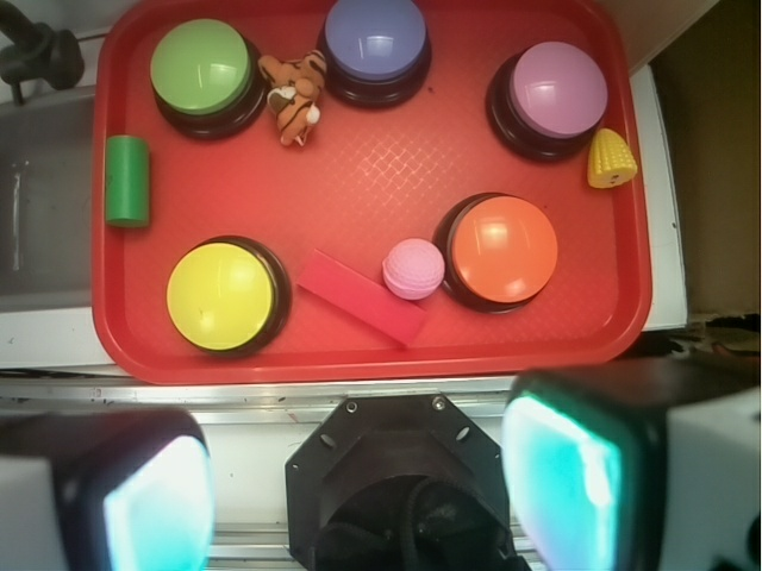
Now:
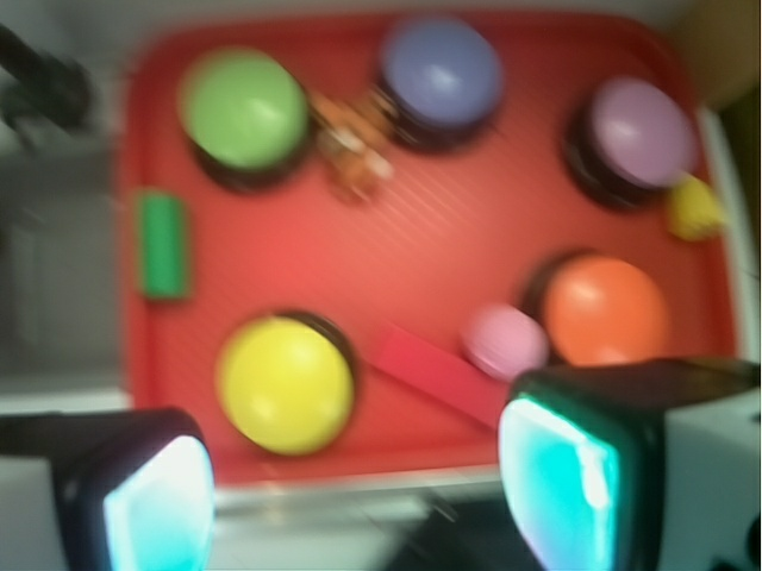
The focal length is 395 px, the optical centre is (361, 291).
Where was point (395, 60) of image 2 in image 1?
[330, 20]
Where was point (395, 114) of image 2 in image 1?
[330, 69]
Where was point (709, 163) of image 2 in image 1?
[626, 118]
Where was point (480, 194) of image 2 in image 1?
[408, 144]
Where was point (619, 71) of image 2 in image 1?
[549, 35]
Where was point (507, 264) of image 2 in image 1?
[429, 206]
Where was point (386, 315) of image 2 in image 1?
[318, 248]
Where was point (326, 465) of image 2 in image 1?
[260, 373]
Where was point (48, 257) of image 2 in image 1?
[33, 194]
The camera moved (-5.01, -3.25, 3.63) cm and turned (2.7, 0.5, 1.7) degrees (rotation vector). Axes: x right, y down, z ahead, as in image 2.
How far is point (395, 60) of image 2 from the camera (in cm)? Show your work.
Match in image 1: (330, 20)
Lens distortion: too large to triangulate
Estimated depth ≈ 23.4 cm
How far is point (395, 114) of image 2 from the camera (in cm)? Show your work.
Match in image 1: (330, 69)
Lens distortion: small
With the camera's turn undone = (330, 69) rotated by (-2.7, -0.5, -1.7) degrees = (321, 94)
Disparity in x = 321 − 395 = -74 px
Pixels from centre = 321 − 361 = -40 px
Depth = (focal length × move right − pixels from centre × move ahead) ÷ disparity = (395 × (-5.01) − (-40) × 3.63) ÷ (-74) = (-1978.95 − (-145.2)) ÷ (-74) = -1833.75 ÷ (-74) = 24.8 cm
